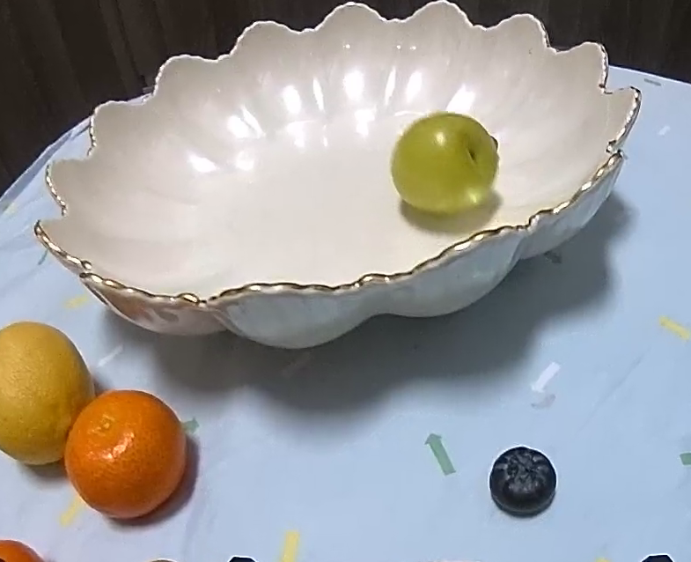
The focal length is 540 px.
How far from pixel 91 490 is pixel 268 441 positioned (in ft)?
0.221

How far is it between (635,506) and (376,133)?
0.858 feet

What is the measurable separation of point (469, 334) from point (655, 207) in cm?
13.2

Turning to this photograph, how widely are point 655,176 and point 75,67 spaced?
0.800m

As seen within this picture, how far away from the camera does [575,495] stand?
0.491 ft

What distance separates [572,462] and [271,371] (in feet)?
0.391

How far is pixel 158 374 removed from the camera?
224 mm

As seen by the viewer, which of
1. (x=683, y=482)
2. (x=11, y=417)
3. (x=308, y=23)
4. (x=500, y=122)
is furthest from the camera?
(x=308, y=23)

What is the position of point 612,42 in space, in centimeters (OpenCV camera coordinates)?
(29.0, -30.2, 54.6)

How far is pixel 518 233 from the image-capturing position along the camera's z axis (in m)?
0.153

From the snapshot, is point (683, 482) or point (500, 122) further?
point (500, 122)

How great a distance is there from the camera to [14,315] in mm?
277

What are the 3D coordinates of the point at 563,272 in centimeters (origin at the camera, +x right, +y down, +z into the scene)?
(9.4, -0.6, 22.3)

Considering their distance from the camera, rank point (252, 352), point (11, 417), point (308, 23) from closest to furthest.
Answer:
point (11, 417)
point (252, 352)
point (308, 23)

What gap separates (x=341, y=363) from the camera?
0.209 meters

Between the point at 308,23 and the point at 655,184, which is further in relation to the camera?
the point at 308,23

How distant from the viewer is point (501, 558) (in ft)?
0.461

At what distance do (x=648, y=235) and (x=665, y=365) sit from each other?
81 mm

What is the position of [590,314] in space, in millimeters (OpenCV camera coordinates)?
(98, 11, 204)

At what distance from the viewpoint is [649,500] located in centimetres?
14.2

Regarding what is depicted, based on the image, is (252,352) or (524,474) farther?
(252,352)

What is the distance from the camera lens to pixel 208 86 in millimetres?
339

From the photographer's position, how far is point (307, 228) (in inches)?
10.63
